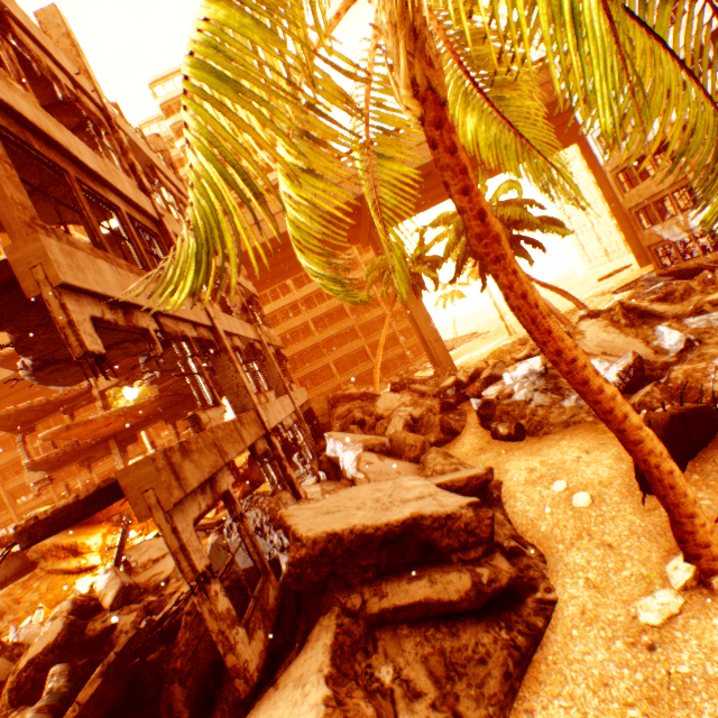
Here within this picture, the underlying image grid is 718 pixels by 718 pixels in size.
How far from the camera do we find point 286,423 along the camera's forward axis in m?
12.0

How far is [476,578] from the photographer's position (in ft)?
15.9

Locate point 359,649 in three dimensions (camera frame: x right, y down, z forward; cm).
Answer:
(1, 367, 455)

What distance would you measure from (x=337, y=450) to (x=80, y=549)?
13.1 meters

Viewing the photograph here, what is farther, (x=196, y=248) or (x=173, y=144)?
(x=173, y=144)

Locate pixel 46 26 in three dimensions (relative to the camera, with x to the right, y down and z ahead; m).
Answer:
(-7.98, -8.50, 9.17)

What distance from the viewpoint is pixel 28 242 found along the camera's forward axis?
4324 millimetres

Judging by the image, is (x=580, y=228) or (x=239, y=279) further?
(x=580, y=228)

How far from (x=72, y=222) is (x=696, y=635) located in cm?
1242

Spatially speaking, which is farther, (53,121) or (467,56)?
(53,121)

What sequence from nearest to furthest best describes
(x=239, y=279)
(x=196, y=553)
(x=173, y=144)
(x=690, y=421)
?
(x=196, y=553) < (x=690, y=421) < (x=239, y=279) < (x=173, y=144)

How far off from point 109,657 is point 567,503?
23.7 feet

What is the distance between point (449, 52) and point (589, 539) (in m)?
6.53

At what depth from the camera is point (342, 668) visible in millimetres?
4262

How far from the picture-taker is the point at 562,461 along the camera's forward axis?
299 inches

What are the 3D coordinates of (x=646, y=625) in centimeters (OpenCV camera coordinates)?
(332, 307, 414)

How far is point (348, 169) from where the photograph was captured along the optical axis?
28.3 m

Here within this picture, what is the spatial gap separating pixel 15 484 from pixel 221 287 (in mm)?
57781

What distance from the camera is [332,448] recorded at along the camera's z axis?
43.1ft

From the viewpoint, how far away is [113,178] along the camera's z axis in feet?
24.6

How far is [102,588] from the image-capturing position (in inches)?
334

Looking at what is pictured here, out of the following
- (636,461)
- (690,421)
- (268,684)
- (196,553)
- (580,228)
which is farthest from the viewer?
(580,228)

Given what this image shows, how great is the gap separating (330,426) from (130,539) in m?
9.67
